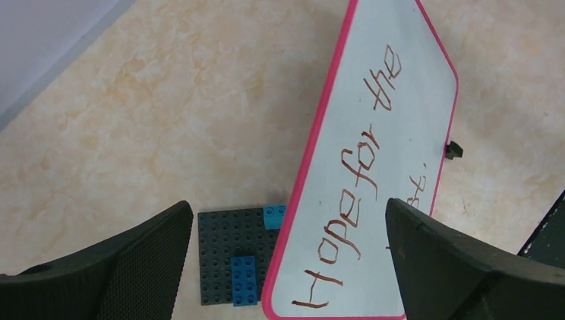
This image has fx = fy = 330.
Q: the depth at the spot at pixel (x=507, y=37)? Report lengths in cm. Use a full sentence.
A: From the viewpoint of this photo, the spot at pixel (x=507, y=37) is 51.6 cm away.
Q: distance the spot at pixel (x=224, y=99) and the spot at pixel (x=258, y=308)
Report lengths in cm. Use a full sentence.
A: The vector from the spot at pixel (x=224, y=99) to the spot at pixel (x=258, y=308) has a length of 31.1 cm.
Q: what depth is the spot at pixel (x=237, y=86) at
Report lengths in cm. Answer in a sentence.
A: The distance between the camera and the spot at pixel (x=237, y=86) comes out to 51.3 cm.
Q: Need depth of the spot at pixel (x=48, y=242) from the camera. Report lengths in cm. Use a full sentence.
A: Seen from the camera, the spot at pixel (x=48, y=242) lies at a depth of 47.7 cm.
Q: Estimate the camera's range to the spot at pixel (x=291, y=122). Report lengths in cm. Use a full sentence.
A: The spot at pixel (x=291, y=122) is at a depth of 50.0 cm.
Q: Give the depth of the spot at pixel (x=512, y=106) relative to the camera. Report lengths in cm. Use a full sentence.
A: The spot at pixel (x=512, y=106) is at a depth of 49.5 cm.
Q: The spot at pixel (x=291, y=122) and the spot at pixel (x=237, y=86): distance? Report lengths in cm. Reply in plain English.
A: Straight-line distance, the spot at pixel (x=291, y=122) to the spot at pixel (x=237, y=86): 10.2 cm.
